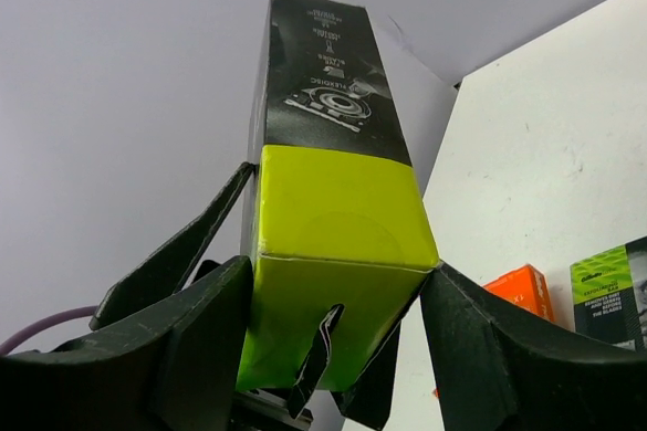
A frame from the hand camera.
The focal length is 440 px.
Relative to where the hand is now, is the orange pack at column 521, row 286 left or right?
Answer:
right
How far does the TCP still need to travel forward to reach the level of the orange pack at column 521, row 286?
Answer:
0.128 m
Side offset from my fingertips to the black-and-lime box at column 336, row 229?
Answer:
right by 0.003 m
